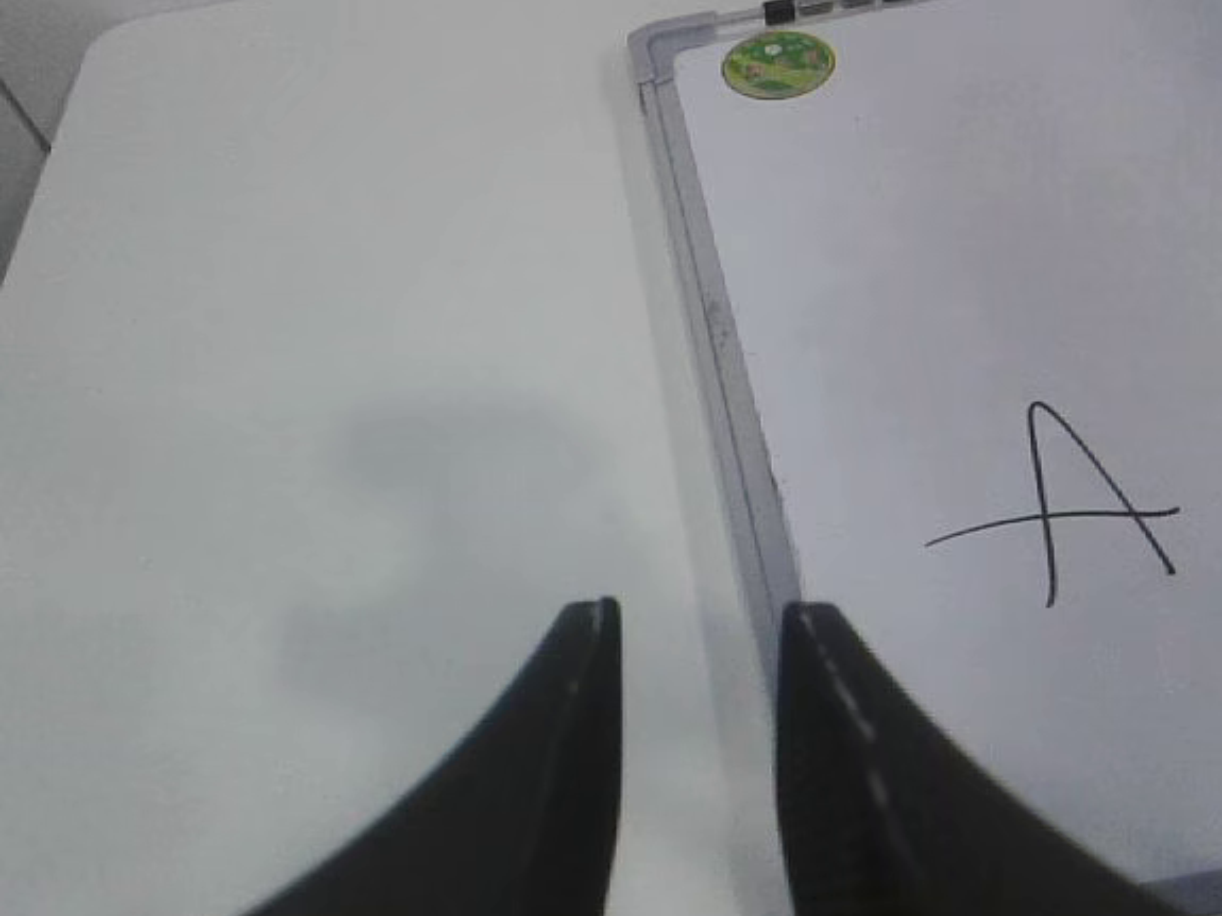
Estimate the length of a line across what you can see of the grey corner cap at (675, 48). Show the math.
Actual span ≈ 4.2 cm
Edges: (633, 56), (706, 43)
Apparent span = √((706 - 633)² + (56 - 43)²) = 74 px
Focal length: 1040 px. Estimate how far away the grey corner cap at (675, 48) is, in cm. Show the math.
Distance = focal length × actual span / apparent span = 1040 × 4.2 / 74 = 59.0 cm
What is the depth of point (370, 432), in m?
0.44
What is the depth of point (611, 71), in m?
0.58
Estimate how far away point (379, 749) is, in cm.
35.2
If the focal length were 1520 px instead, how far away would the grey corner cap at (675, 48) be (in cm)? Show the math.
Distance = focal length × actual span / apparent span = 1520 × 4.2 / 74 = 86.3 cm
